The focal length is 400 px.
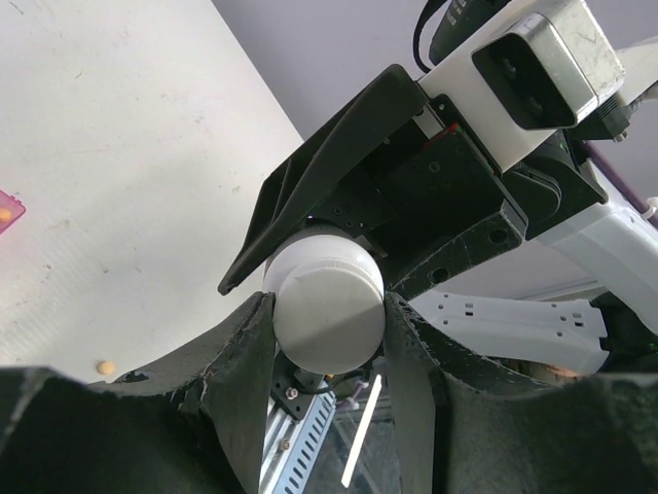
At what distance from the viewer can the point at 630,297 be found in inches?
12.72

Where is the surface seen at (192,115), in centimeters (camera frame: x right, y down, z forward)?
(-16.6, -16.4, 48.7)

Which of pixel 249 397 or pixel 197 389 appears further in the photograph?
pixel 249 397

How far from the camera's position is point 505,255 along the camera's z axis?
698mm

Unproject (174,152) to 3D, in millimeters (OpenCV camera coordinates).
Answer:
(-173, -109, 447)

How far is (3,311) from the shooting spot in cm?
28.5

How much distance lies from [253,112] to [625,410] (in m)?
0.60

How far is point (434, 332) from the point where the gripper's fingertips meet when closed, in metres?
0.06

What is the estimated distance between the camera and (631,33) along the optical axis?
468mm

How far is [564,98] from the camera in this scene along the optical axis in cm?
13.8

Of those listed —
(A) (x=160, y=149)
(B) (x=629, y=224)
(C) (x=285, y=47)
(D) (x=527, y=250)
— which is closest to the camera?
(B) (x=629, y=224)

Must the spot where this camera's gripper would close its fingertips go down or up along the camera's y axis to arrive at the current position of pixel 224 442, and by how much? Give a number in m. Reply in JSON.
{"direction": "down", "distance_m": 0.017}

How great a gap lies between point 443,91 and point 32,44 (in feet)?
1.26

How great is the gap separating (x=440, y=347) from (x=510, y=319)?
35.4 centimetres

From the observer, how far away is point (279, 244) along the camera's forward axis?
0.18 metres

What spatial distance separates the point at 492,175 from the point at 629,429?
17.0 centimetres

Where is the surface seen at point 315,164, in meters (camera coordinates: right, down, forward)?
(-0.006, -0.038, 0.179)

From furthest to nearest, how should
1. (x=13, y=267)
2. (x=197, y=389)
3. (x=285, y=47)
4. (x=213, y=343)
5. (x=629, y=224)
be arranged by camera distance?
(x=285, y=47) → (x=13, y=267) → (x=629, y=224) → (x=213, y=343) → (x=197, y=389)

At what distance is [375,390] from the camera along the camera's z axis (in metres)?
0.59

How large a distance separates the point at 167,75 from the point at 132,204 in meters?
0.18

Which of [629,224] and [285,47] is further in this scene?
[285,47]

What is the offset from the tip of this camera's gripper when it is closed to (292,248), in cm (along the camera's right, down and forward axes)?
(-1.4, -1.9, 0.7)

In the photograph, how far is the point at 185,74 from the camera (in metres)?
0.50

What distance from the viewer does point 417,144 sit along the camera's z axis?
0.19 meters

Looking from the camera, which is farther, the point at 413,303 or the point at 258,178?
the point at 258,178

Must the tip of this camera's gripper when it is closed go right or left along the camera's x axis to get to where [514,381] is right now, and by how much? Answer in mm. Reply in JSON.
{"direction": "right", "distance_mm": 31}

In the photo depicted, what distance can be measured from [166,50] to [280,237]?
425 millimetres
